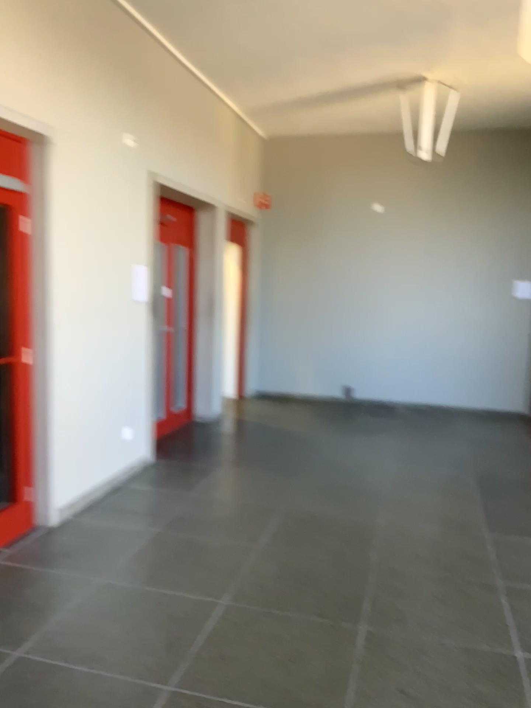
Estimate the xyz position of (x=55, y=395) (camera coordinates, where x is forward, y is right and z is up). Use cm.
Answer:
(374, -131, -31)

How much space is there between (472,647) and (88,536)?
7.33 ft

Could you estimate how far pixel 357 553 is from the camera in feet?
11.7

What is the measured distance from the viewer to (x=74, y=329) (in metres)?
3.90

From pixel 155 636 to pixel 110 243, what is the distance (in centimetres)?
270

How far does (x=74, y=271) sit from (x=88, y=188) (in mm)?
577

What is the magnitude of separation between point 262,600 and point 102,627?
2.56 feet

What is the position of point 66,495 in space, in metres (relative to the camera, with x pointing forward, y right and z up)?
(3.92, -1.30, -0.98)

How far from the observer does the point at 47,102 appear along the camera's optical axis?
11.4ft

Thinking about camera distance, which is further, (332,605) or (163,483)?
(163,483)

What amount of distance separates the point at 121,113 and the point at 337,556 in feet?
11.1

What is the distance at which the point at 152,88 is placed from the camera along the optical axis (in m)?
4.76

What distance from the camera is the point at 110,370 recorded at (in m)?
4.44

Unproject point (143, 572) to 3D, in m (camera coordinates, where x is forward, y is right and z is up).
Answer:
(3.22, -0.65, -1.22)

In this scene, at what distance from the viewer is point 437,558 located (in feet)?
11.5

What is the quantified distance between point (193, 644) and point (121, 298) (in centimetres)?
266

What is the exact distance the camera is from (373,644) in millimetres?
2672

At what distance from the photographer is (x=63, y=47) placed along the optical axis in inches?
142

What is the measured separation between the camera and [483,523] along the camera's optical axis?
13.4 feet
